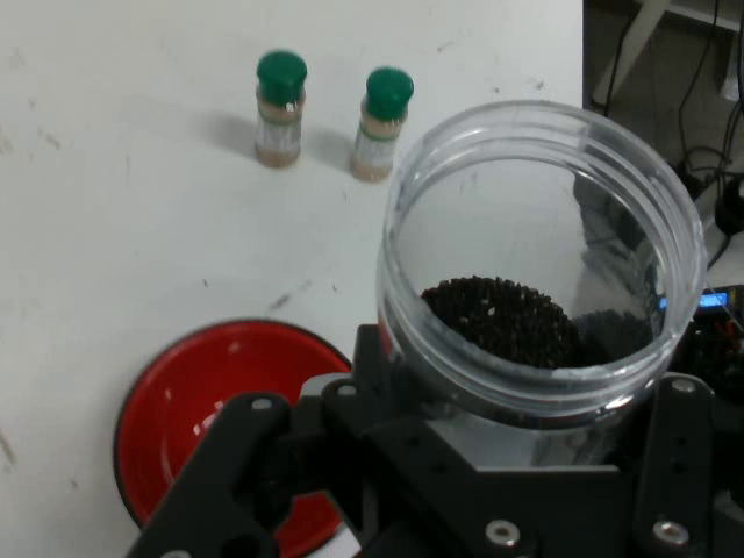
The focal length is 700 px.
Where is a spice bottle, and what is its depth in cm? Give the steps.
Location: (388, 84)
Endpoints: (360, 119), (400, 130)
Span in pixels = sqrt((400 - 360)**2 + (130 - 119)**2) = 41 px
True span ~ 3.2 cm
Depth = focal length * true span / span in pixels = 700 * 3.2 / 41 = 54.6 cm
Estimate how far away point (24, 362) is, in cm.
48.1
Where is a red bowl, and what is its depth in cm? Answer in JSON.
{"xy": [223, 360], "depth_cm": 46.2}
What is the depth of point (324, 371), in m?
0.459
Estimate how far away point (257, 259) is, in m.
0.548
